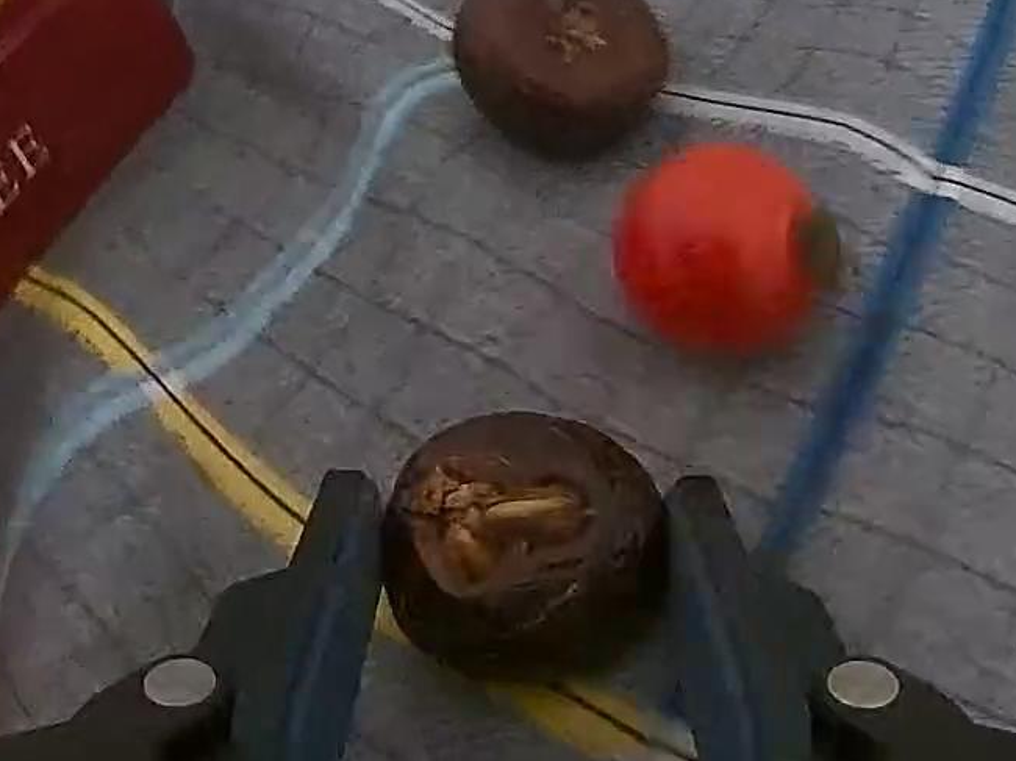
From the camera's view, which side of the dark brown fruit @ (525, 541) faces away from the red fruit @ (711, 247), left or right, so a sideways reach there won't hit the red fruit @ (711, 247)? Left
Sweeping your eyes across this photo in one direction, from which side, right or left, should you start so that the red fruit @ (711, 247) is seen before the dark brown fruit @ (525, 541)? Right
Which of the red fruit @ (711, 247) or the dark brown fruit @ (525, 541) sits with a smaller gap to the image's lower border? The dark brown fruit
